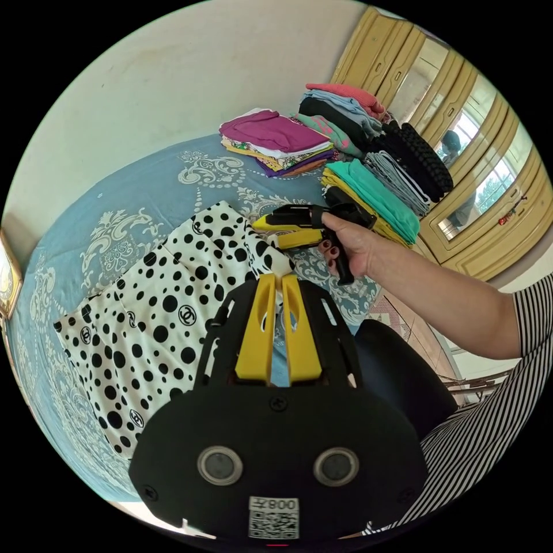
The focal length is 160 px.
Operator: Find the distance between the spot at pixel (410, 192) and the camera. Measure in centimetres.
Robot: 80.1 cm
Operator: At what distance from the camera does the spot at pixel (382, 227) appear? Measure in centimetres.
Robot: 61.9 cm
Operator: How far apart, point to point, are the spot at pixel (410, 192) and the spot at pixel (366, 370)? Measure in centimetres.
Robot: 117.0 cm
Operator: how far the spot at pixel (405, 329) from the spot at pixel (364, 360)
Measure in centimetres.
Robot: 173.8 cm
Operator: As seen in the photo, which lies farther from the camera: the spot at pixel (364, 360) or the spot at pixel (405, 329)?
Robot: the spot at pixel (405, 329)
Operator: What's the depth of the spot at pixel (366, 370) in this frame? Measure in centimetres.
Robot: 44.2 cm
